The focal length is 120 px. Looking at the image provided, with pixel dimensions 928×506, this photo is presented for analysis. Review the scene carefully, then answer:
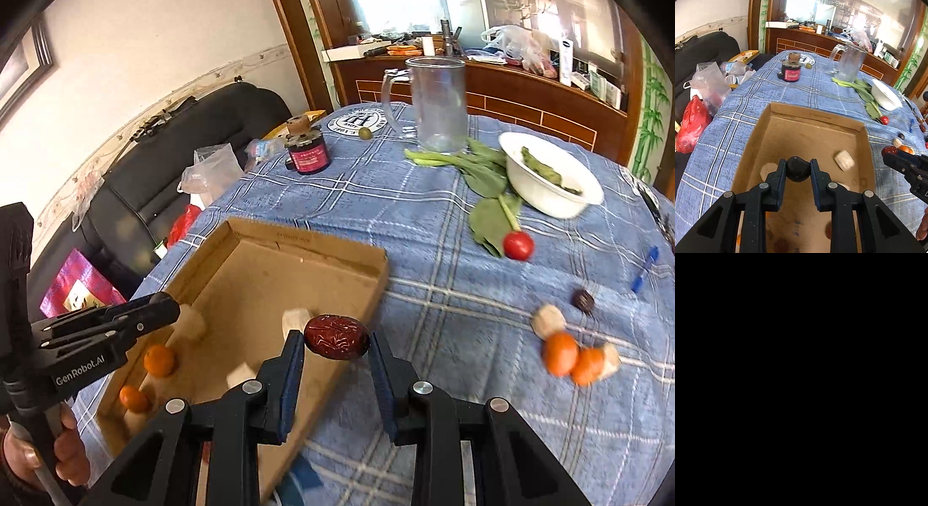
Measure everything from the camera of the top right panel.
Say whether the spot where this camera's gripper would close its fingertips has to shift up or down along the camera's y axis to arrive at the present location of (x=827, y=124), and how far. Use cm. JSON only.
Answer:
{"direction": "up", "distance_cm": 4.5}

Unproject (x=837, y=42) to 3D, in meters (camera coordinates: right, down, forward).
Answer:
(0.274, -0.634, 0.704)

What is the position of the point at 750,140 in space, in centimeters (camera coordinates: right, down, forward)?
(-7.7, 2.2, 17.1)

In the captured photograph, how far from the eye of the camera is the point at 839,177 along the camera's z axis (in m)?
0.190

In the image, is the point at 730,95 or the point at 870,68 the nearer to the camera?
the point at 730,95

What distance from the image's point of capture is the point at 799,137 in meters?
0.227

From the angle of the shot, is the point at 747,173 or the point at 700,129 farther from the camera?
the point at 700,129

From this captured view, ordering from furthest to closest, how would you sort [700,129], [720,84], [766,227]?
[720,84] → [700,129] → [766,227]

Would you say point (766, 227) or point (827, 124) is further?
point (827, 124)

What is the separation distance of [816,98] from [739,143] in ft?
0.715

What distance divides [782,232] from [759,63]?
3.469 ft

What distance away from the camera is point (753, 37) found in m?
0.967

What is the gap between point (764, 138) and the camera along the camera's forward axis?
213 mm

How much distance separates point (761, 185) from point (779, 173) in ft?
0.069

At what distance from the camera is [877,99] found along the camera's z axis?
1.135 feet

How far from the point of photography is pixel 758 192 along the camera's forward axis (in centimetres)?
6.6

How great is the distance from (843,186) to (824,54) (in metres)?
0.978

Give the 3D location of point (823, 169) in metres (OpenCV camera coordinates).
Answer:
(0.038, 0.074, 0.195)

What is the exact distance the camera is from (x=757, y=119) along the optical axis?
238mm

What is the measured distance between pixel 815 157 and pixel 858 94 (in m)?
0.284

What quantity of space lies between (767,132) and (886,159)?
0.208m

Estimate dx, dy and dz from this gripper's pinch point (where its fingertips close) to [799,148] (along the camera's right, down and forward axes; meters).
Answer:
(0.000, -0.001, 0.084)

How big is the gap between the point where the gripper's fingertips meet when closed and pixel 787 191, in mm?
70

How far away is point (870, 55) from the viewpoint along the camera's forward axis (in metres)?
0.683

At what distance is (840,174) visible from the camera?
19.3cm

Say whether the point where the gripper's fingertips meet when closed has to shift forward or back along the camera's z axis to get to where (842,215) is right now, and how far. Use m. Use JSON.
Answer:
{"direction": "back", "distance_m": 0.080}

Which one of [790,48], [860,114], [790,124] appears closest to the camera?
[790,124]
